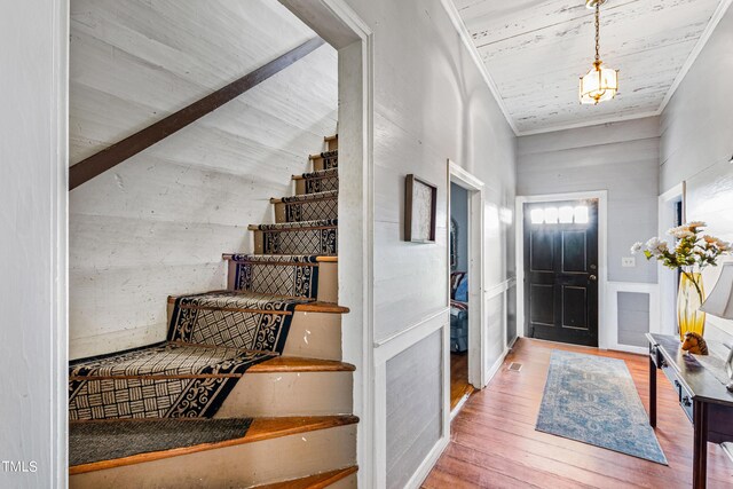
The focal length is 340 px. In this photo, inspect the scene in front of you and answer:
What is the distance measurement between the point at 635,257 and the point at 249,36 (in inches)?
189

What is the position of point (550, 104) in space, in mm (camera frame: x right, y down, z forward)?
(2122, -1613, 3951)

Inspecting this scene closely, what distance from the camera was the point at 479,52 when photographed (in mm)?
2900

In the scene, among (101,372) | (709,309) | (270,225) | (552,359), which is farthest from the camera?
(552,359)

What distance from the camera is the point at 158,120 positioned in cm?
173

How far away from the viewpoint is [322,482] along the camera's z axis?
4.25 feet

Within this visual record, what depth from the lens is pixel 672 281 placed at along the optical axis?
3.87 metres

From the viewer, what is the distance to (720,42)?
7.55ft

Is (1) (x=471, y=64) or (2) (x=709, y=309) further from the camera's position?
(1) (x=471, y=64)

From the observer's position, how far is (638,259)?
4203mm

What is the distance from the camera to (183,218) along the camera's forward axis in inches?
73.3

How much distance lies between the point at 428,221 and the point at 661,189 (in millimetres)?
3680

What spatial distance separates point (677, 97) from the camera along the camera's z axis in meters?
3.36

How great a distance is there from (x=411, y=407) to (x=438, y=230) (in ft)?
3.46

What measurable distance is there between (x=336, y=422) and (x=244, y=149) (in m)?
1.70

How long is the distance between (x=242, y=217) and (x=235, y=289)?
47 centimetres

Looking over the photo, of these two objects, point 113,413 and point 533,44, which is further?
point 533,44

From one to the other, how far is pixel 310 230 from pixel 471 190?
184 cm

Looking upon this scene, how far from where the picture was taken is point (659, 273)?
4.04 metres

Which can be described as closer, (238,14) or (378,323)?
(378,323)

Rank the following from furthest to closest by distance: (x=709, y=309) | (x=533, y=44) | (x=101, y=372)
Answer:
(x=533, y=44) > (x=709, y=309) > (x=101, y=372)

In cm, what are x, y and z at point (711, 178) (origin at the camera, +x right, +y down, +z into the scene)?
(241, -46, 239)

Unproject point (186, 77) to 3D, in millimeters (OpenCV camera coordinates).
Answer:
(-984, -912, 1867)
